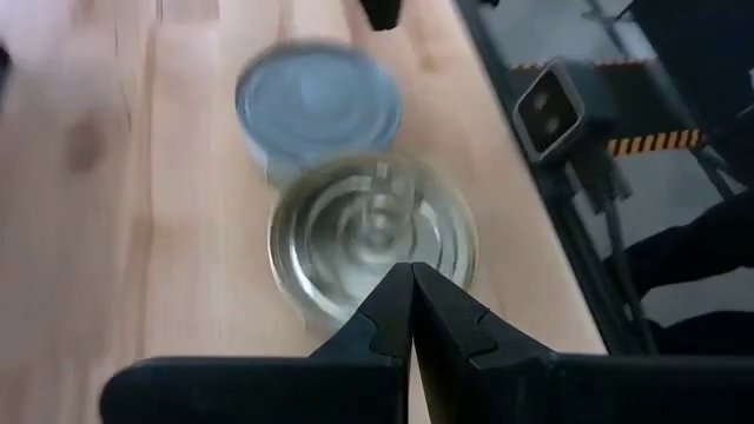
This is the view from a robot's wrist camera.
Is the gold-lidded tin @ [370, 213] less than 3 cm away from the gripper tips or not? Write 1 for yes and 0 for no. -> 0
